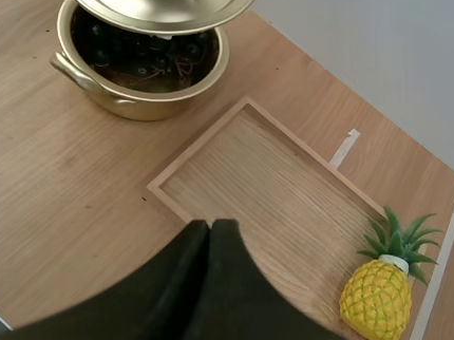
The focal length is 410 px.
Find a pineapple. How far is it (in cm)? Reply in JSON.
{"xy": [375, 302], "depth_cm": 34.5}
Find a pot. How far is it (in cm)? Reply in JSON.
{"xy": [135, 105], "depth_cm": 39.0}
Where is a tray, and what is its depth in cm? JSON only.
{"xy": [248, 172], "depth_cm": 43.3}
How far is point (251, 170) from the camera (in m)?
0.43
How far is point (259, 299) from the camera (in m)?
0.07
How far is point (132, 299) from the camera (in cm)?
6.6
